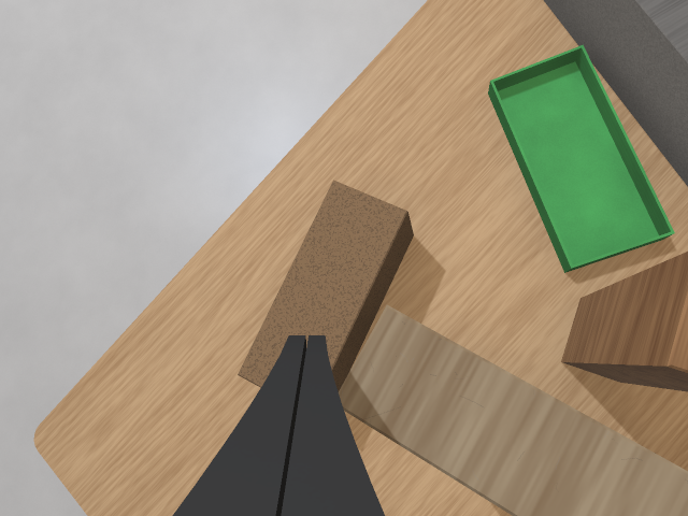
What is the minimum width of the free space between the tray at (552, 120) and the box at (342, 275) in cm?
7.9

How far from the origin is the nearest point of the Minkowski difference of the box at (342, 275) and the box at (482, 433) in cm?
2.9

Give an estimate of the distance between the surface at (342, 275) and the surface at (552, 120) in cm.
17.7

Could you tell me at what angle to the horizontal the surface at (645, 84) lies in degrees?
90

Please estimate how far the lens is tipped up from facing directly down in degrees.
15

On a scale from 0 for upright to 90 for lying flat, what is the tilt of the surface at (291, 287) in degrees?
90

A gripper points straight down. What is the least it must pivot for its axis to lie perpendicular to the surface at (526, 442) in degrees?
0

